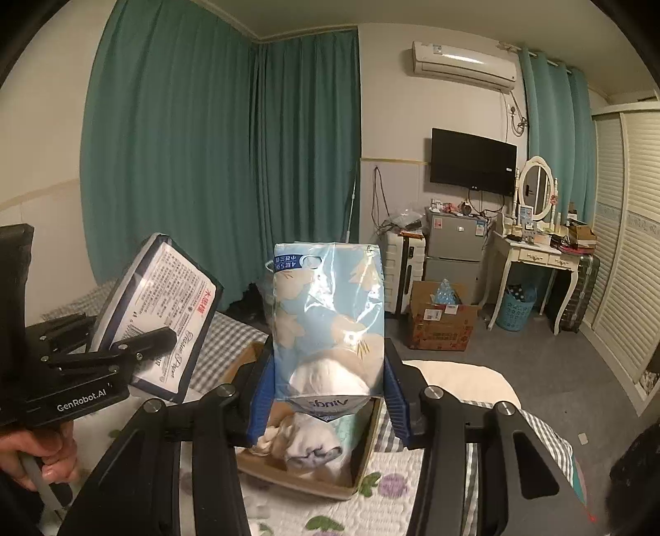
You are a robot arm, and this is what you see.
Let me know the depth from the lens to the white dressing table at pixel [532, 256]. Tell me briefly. I'd say 136 cm.
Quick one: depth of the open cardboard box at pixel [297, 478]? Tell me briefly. Estimated at 21 cm.
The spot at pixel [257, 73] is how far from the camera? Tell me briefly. It's 165 cm away.
